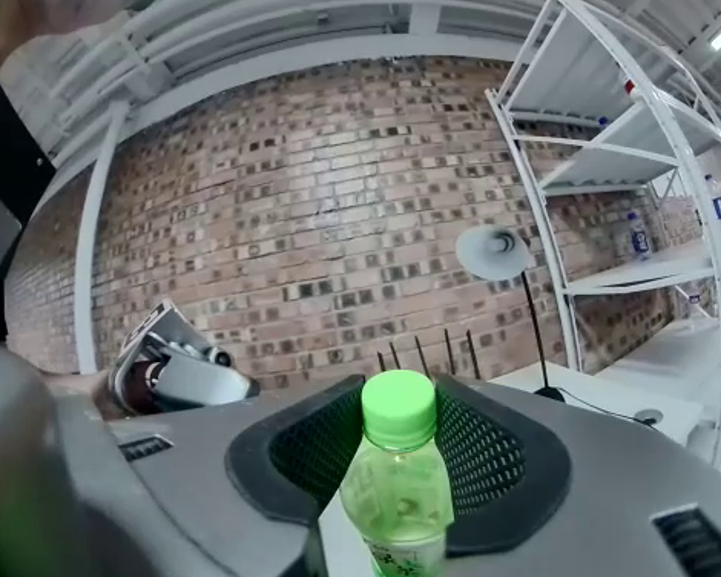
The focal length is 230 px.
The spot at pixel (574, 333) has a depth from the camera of 69 centimetres.
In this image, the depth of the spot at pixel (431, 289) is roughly 83 centimetres.
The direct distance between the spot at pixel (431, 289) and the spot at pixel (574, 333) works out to 62 centimetres.
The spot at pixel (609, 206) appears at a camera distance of 74 centimetres.
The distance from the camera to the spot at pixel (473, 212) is 83 centimetres.
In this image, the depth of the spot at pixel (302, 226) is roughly 90 centimetres.
